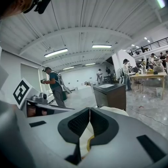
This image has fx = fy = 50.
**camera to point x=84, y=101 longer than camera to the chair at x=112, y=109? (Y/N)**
Y

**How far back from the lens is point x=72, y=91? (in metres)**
around 5.09 metres

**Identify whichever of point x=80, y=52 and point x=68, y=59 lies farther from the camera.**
point x=68, y=59

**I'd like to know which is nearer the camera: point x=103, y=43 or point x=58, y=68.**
point x=103, y=43

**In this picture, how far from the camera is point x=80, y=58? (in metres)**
around 3.91 metres

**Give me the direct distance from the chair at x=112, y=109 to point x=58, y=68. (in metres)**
around 5.22 metres

